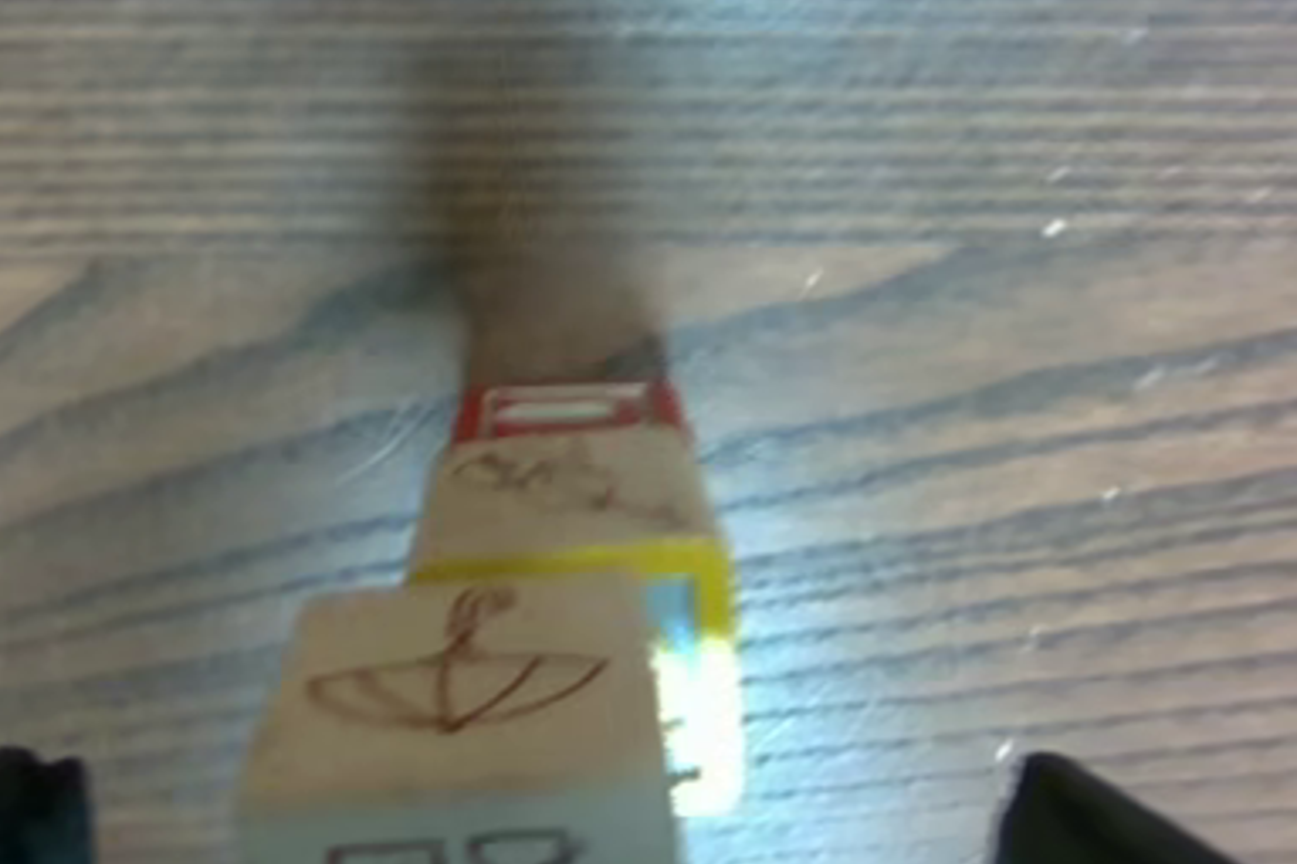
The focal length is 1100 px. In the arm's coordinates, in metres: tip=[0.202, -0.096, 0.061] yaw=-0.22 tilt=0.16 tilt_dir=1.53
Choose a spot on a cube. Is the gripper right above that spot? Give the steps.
Cube: at (455, 801)
Spot straight below the gripper: (492, 814)
Error right in the image ≈ -0.002 m
Error up in the image ≈ 0.015 m
Image right, in the arm's axes = (cos(yaw), sin(yaw)) = (cos(-0.22), sin(-0.22)) = (0.976, -0.218)
Image up, in the arm's axes = (-sin(yaw), cos(yaw)) = (0.218, 0.976)
Move = error right · image right + error up · image up = -0.002 · (0.976, -0.218) + 0.015 · (0.218, 0.976) = (0.001, 0.015) m
New position = tip + move = (0.202, -0.096) + (0.001, 0.015) = (0.203, -0.081) m
Distance to move = √(0.001² + 0.015²) = 0.015 m
Lined up (within 0.02 m)? 0.015 < 0.02, so yes
